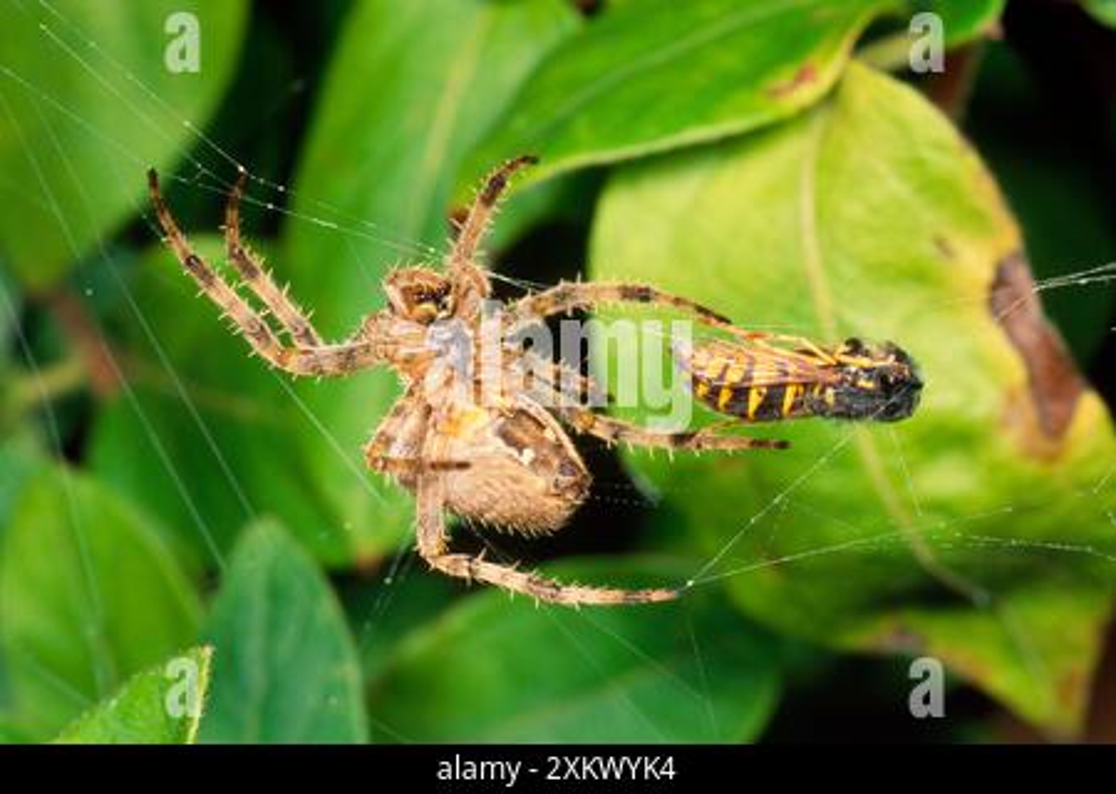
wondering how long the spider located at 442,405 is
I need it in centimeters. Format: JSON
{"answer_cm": 3.6}
